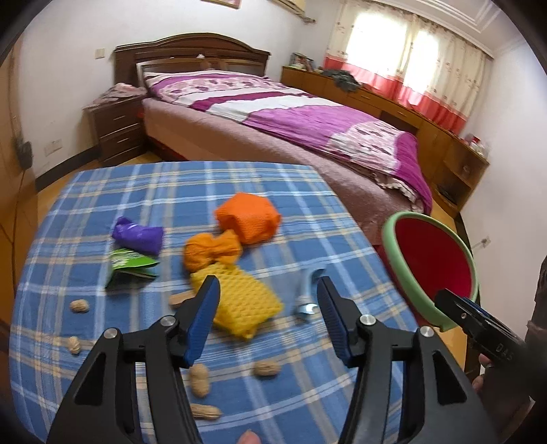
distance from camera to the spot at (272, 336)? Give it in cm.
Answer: About 19.1 cm.
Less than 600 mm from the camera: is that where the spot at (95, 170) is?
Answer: Yes.
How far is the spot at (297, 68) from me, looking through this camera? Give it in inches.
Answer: About 104.4 in.
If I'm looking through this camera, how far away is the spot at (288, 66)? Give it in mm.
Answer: About 2702 mm.
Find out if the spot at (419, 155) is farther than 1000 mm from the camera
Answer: Yes.
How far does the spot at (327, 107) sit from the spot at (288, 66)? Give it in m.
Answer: About 1.975 m.
